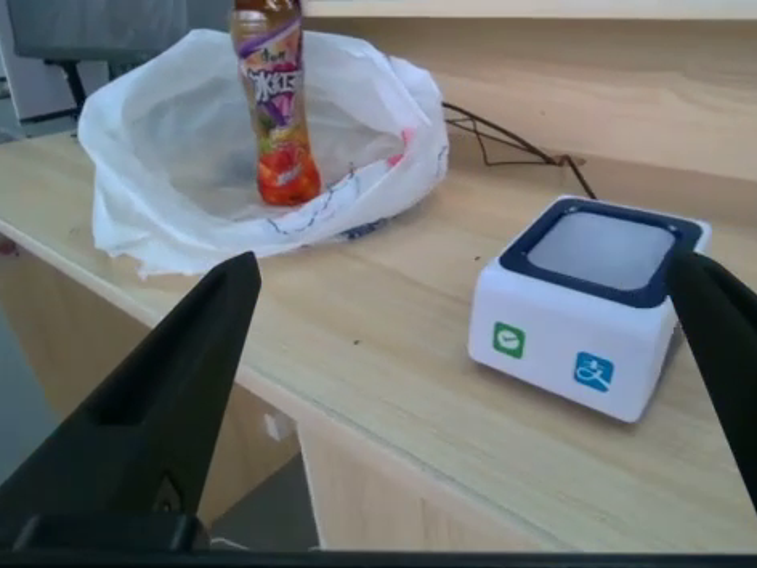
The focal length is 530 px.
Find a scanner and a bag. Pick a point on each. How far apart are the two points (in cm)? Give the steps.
Scanner: pixel (582, 329), depth ≈ 26.3 cm
Bag: pixel (157, 209), depth ≈ 43.5 cm
Difference in the image plane ≈ 31.7 cm
Depth difference = 43.5 - 26.3 = 17.2 cm
Distance = √(difference in the image plane² + depth difference²) = √(31.7² + 17.2²) = 36.1 cm
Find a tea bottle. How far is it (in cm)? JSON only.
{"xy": [278, 113], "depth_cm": 50.0}
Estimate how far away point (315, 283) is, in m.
0.405
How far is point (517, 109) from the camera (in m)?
0.689
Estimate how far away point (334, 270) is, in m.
0.422
